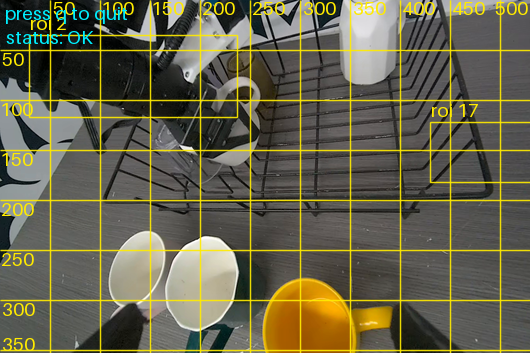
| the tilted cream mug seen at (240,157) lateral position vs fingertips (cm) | 3 left |
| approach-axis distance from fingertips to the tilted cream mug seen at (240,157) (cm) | 25 |
